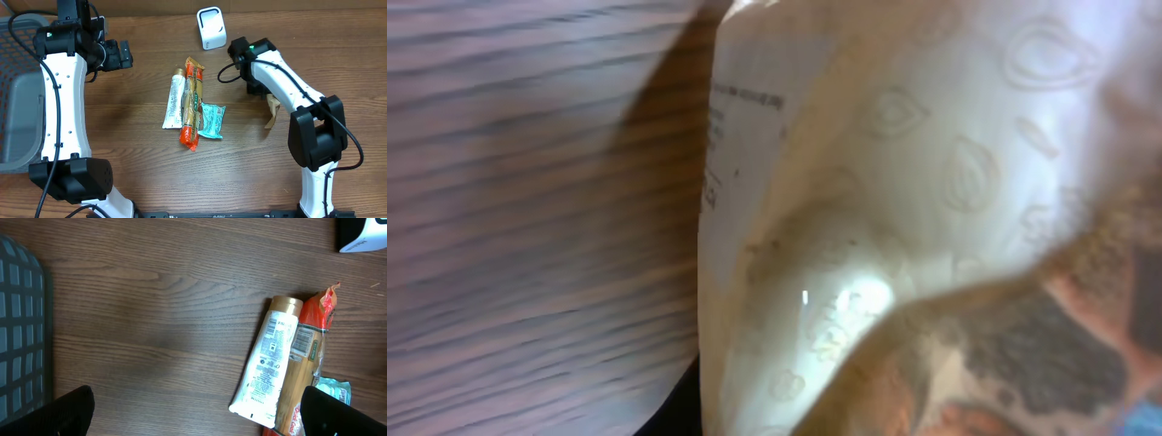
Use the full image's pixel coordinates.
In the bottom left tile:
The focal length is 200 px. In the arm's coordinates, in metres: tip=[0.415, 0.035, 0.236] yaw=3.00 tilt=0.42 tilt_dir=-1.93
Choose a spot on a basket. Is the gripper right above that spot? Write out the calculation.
Basket: at (22, 333)
Spot straight below the gripper: (179, 341)
Offset right in the image ≈ -0.190 m
Offset up in the image ≈ 0.019 m
Image right, in the arm's axes = (cos(yaw), sin(yaw)) = (cos(3.00), sin(3.00)) = (-0.990, 0.141)
Image up, in the arm's axes = (-sin(yaw), cos(yaw)) = (-0.141, -0.990)
Move = offset right * image right + offset up * image up = -0.190 * (-0.990, 0.141) + 0.019 * (-0.141, -0.990) = (0.185, -0.046) m
Goal = tip + move = (0.415, 0.035) + (0.185, -0.046) = (0.600, -0.011) m
Distance to move = sqrt(0.185^2 + (-0.046)^2) = 0.191 m
Lined up (within 0.02 m)? 0.191 >= 0.02, so no
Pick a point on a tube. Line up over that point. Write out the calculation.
Tube: at (270, 363)
Spot straight below the gripper: (179, 341)
Offset right in the image ≈ 0.145 m
Offset up in the image ≈ -0.032 m
Image right, in the arm's axes = (cos(yaw), sin(yaw)) = (cos(3.00), sin(3.00)) = (-0.990, 0.141)
Image up, in the arm's axes = (-sin(yaw), cos(yaw)) = (-0.141, -0.990)
Move = offset right * image right + offset up * image up = 0.145 * (-0.990, 0.141) + (-0.032) * (-0.141, -0.990) = (-0.139, 0.052) m
Goal = tip + move = (0.415, 0.035) + (-0.139, 0.052) = (0.276, 0.087) m
Distance to move = sqrt((-0.139)^2 + 0.052^2) = 0.148 m
Lined up to begin with (within 0.02 m)? 0.148 >= 0.02, so no
